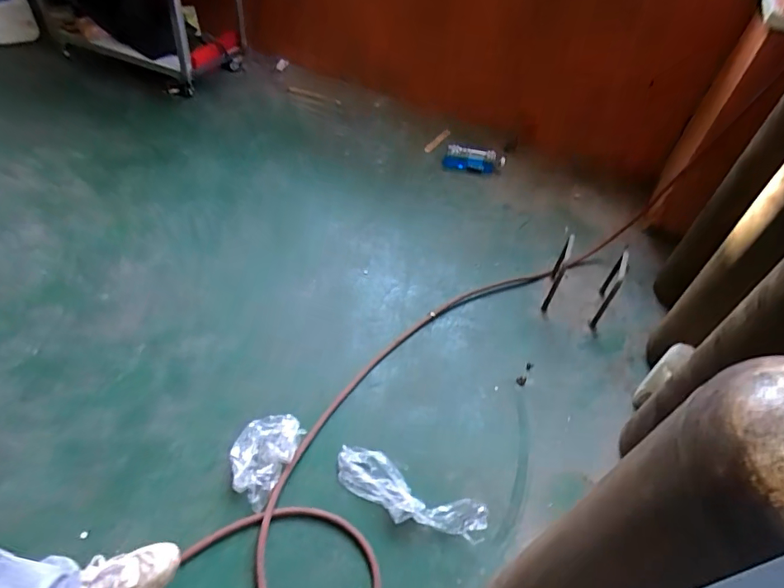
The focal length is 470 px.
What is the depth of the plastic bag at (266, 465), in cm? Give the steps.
Edges: (296, 418), (248, 502)
Physical size ~ 25.9 cm
Apparent size = sqrt((296 - 248)**2 + (502 - 418)**2) = 97 px
Distance from the camera = focal length * physical size / apparent size = 470 * 25.9 / 97 = 125.5 cm
